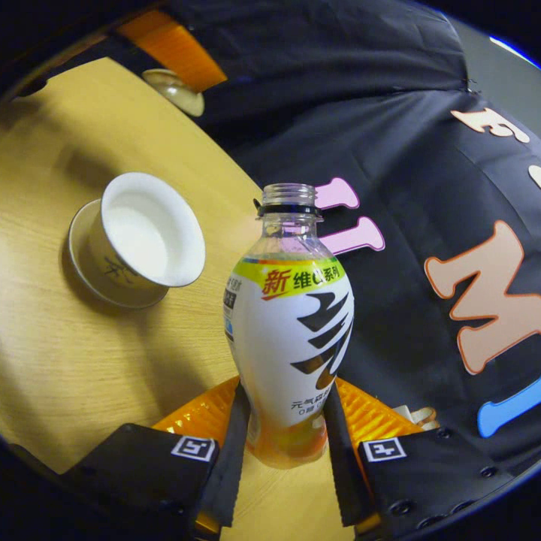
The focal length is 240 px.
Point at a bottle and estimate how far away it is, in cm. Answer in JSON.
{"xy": [290, 323], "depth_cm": 8.5}
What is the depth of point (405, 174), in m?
0.654
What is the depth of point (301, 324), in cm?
8.6
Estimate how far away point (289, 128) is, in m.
0.746
